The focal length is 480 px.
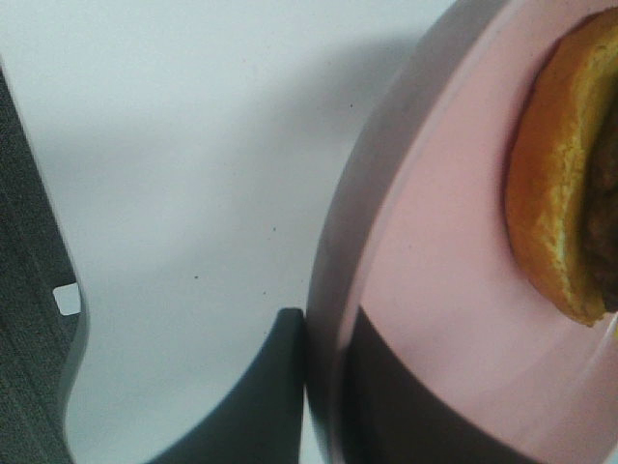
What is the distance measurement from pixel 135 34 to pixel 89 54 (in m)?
0.018

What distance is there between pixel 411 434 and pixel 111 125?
15.6cm

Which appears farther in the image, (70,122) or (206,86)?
(206,86)

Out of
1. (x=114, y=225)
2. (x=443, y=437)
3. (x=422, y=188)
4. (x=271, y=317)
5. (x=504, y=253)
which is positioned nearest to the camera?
(x=443, y=437)

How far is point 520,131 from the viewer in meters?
0.141

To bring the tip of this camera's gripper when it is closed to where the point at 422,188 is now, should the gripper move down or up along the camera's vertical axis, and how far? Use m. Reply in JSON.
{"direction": "up", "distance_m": 0.038}

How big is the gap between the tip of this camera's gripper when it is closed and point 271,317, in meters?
0.130

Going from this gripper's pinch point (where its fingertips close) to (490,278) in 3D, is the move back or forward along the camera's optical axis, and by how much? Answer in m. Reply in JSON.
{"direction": "forward", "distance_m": 0.031}

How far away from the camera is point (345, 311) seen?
3.43 inches

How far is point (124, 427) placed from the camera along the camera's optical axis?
0.712ft

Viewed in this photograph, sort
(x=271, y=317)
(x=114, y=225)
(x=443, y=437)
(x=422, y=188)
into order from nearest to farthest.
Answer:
(x=443, y=437) → (x=422, y=188) → (x=114, y=225) → (x=271, y=317)

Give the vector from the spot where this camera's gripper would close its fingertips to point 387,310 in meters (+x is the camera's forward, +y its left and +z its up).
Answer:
(0.006, -0.020, 0.006)

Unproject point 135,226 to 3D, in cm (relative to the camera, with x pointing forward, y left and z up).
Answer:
(19.5, 7.0, -0.5)

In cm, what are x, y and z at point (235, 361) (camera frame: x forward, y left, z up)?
(24.2, 3.7, -7.3)

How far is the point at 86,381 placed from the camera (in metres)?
0.201

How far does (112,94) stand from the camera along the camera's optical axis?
0.177 m

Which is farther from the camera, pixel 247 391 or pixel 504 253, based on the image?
pixel 504 253

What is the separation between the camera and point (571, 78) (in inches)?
5.19

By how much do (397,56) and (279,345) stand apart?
0.190 metres

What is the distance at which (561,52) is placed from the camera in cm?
13.4

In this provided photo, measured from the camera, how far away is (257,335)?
0.803 feet

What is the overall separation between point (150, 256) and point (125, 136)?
0.050m

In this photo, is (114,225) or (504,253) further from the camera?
(114,225)

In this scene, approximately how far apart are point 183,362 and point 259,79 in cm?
13.3

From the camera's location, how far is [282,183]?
22.7 cm

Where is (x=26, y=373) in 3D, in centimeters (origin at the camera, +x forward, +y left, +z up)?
(75.1, 43.5, -24.6)
